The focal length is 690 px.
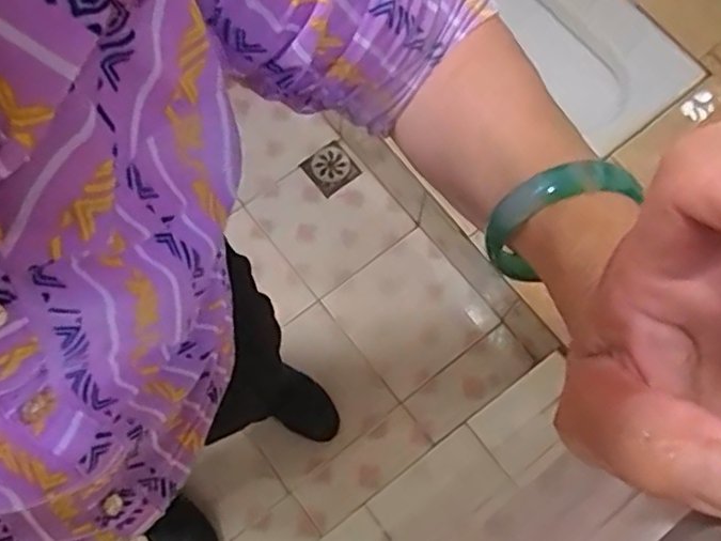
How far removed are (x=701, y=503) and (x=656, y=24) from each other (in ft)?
4.393

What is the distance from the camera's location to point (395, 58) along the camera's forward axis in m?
0.311

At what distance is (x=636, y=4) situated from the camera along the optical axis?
1.288 metres

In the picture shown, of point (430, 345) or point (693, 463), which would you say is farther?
point (430, 345)

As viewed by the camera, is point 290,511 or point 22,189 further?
point 290,511

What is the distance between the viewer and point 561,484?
1.212 meters

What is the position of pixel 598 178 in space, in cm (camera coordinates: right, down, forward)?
(8.8, -3.4, 25.3)

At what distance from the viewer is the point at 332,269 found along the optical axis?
1.409 metres

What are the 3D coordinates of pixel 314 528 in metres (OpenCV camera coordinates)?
(-0.079, 0.445, 1.200)

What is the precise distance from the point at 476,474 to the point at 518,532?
0.391 feet

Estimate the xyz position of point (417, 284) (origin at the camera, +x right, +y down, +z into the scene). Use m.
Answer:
(0.112, 0.029, 1.372)

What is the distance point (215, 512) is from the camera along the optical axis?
47.20 inches

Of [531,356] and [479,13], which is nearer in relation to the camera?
[479,13]

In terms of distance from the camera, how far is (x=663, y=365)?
0.540 ft

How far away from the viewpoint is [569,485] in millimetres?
1205

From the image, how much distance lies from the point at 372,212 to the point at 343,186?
0.256 ft

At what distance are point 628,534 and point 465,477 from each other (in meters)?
0.282

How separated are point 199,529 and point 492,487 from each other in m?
0.514

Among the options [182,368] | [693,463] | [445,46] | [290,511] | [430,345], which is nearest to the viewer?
[693,463]

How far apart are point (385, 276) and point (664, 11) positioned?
0.725 meters

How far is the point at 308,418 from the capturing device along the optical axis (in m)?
1.230

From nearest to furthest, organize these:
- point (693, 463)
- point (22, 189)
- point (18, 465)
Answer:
point (693, 463)
point (22, 189)
point (18, 465)

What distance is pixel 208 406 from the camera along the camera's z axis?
0.451 meters
